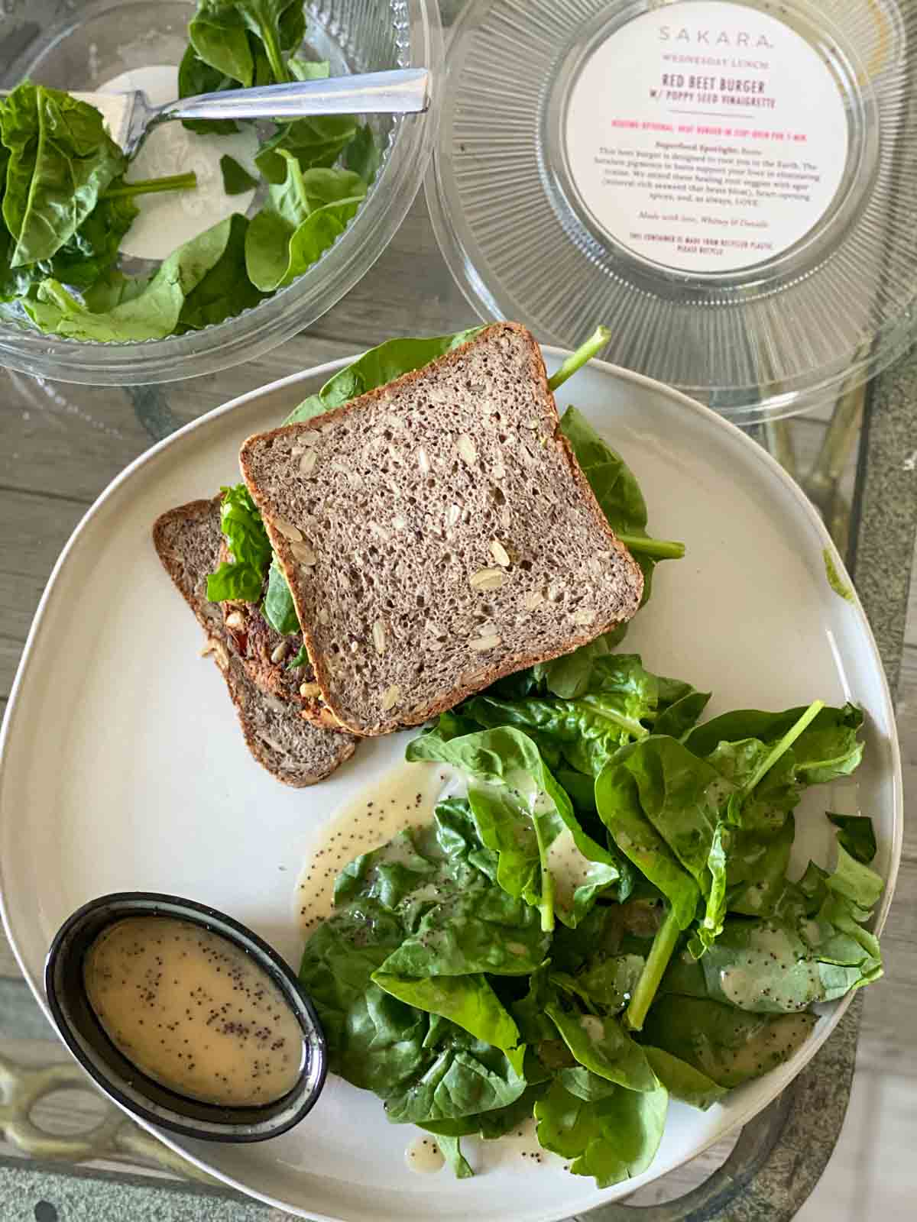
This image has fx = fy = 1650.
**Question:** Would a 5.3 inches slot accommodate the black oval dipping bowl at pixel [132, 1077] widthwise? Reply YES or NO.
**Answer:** YES

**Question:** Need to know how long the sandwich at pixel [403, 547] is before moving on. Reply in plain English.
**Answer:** I'd guess 6 inches.

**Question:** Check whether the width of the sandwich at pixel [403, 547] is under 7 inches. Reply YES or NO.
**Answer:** YES

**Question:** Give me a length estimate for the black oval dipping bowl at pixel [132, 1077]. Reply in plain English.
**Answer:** 4 inches or so.

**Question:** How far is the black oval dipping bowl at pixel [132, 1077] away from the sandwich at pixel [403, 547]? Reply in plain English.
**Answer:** I'd say 7 inches.

